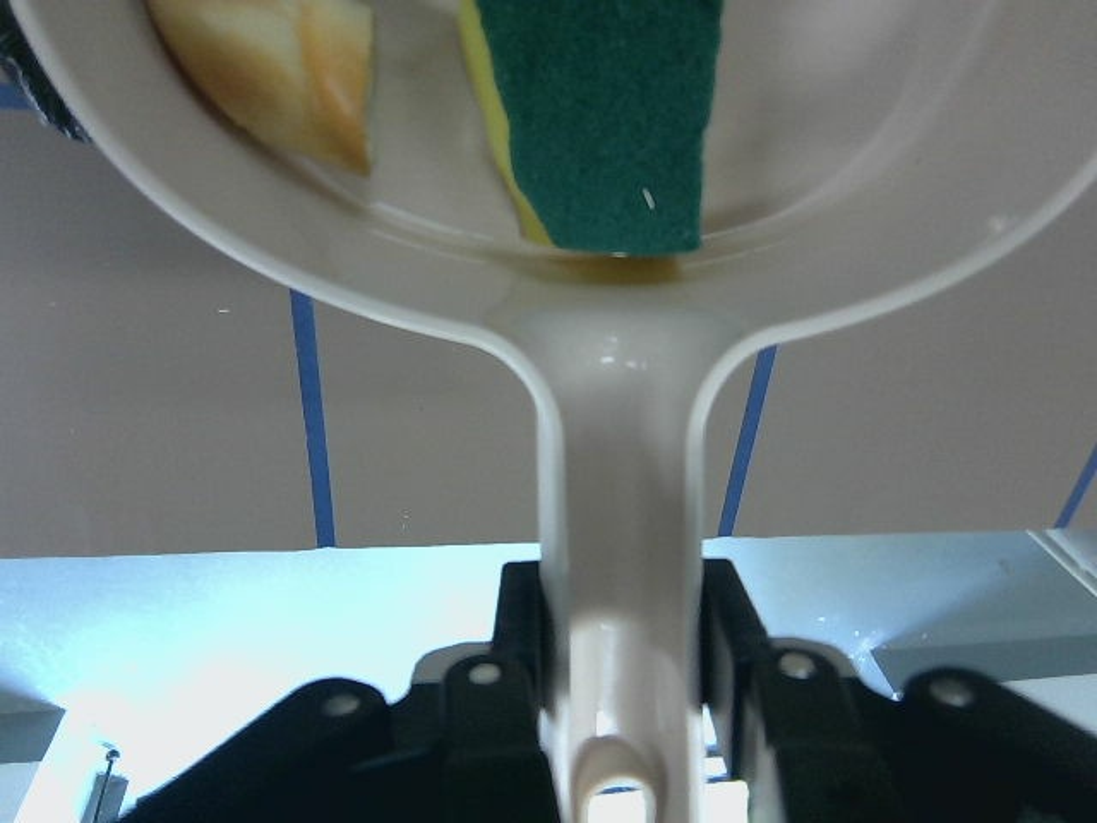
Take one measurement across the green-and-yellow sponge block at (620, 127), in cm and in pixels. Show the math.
Real size ~ 4.9 cm
Opposite edges: (487, 127), (705, 127)
Apparent size = 705 - 487 = 218 px
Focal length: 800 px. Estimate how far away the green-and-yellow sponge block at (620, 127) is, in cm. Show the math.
Distance from the camera = focal length * real size / apparent size = 800 * 4.9 / 218 = 18.0 cm
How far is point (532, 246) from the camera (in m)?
0.193
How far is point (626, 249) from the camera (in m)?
0.188
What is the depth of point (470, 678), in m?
0.108
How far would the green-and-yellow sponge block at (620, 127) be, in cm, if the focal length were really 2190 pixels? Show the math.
Distance from the camera = focal length * real size / apparent size = 2190 * 4.9 / 218 = 49.2 cm
